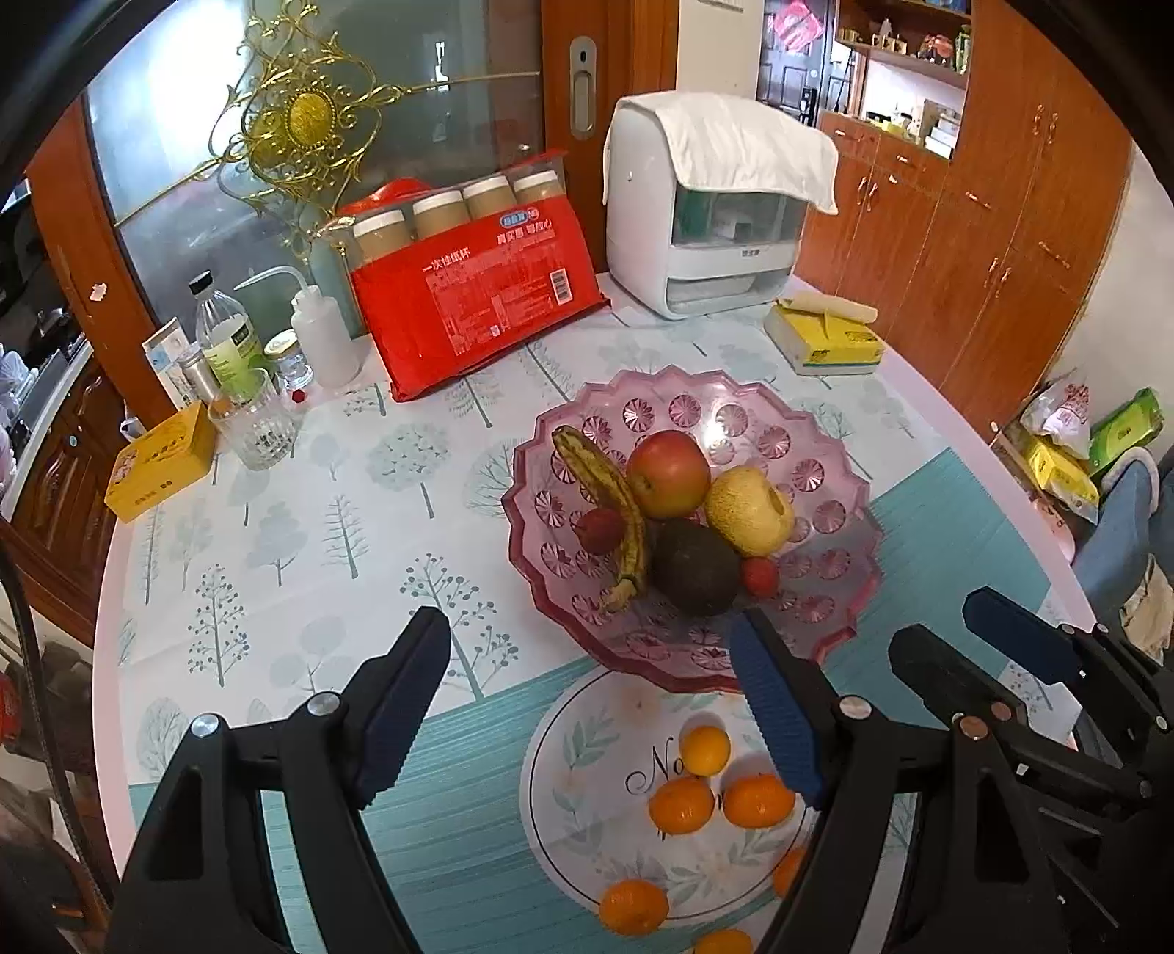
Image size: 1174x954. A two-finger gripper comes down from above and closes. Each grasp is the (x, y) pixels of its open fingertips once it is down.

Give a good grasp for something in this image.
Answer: [[643, 759], [735, 810]]

